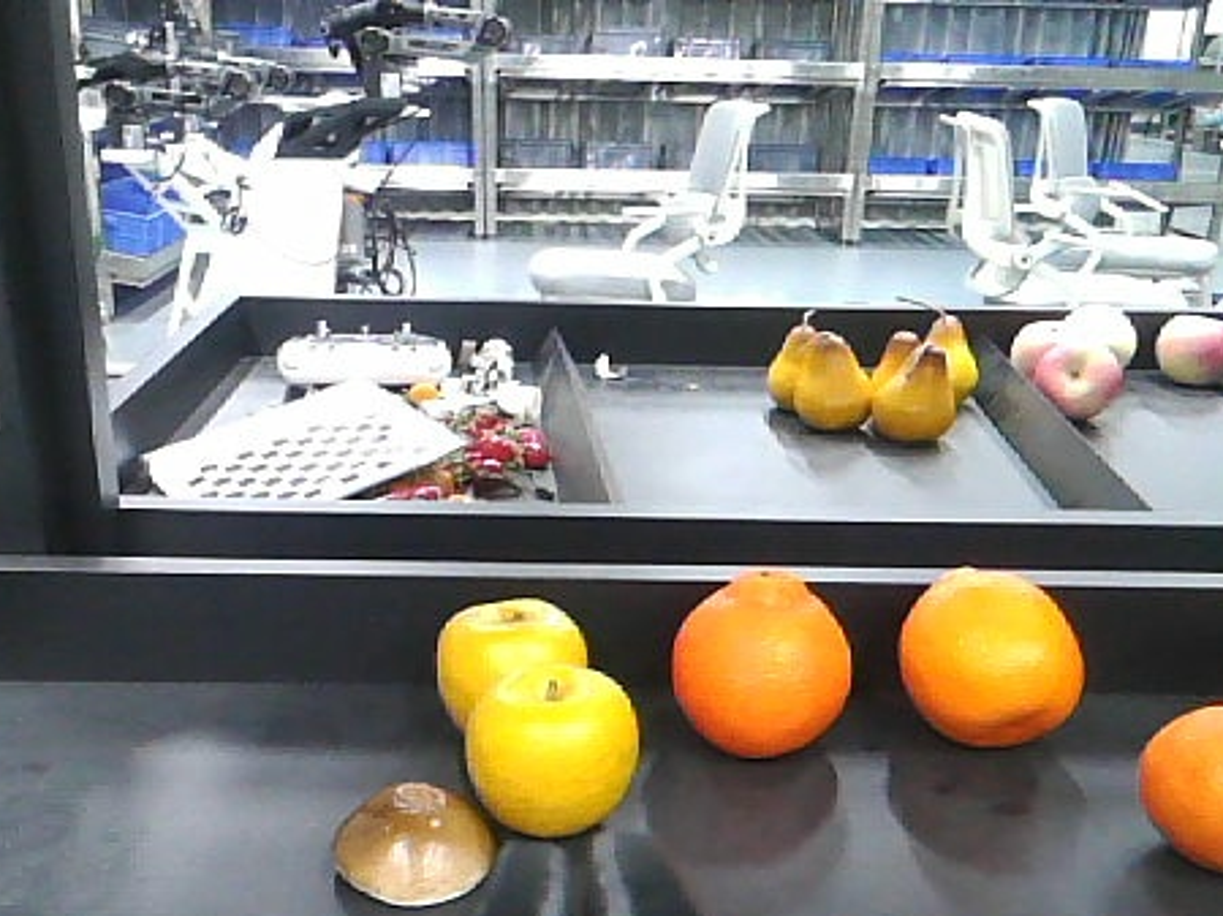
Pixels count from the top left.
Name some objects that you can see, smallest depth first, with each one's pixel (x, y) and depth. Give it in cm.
1. brown mushroom: [409, 843], 57.9 cm
2. yellow apple: [553, 748], 59.5 cm
3. orange fruit: [762, 667], 66.3 cm
4. orange fruit: [987, 659], 66.9 cm
5. yellow apple: [482, 642], 67.4 cm
6. white perforated tray: [346, 438], 106.3 cm
7. yellow pear: [919, 406], 119.3 cm
8. yellow pear: [832, 392], 122.9 cm
9. yellow pear: [781, 376], 129.3 cm
10. yellow pear: [947, 332], 132.7 cm

